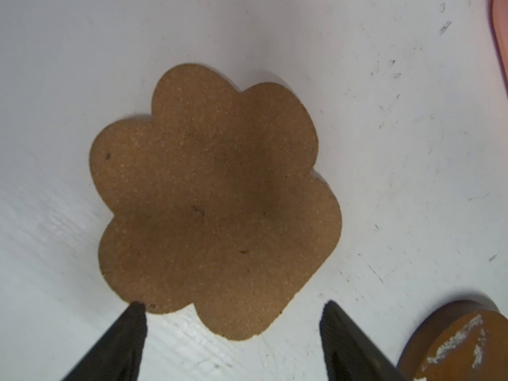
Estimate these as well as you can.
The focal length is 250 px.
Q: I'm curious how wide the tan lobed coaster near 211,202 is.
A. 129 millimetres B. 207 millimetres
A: A
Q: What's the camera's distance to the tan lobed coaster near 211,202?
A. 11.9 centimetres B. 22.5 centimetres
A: A
